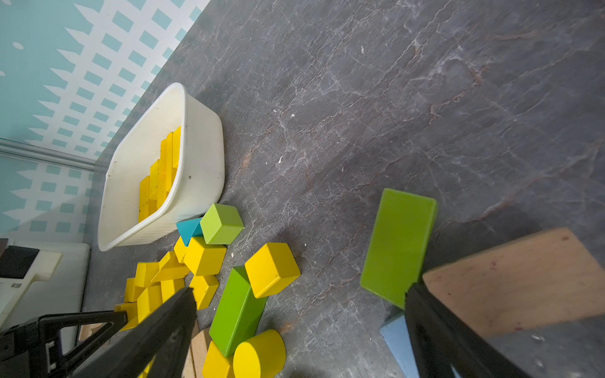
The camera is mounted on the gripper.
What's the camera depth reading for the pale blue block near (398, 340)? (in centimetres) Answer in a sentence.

From the lens, the pale blue block near (398, 340) is about 12.4 centimetres away.

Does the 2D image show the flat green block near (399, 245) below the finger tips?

No.

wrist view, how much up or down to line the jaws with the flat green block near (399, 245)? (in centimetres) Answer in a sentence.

In the end effector frame, the vertical misalignment between the approach axis and the flat green block near (399, 245) is 0.5 centimetres up.

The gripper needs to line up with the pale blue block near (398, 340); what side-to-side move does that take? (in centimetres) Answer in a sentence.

Lining my fingers up with the pale blue block near (398, 340) takes a sideways move of 5.8 centimetres to the right.

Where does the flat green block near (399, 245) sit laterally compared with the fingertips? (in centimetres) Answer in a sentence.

Laterally, the flat green block near (399, 245) lies away from the gripper tips by 5.7 centimetres to the right.

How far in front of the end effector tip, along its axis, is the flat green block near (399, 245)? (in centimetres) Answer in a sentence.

Along where the gripper points, the separation between its tips and the flat green block near (399, 245) is 3.0 centimetres.

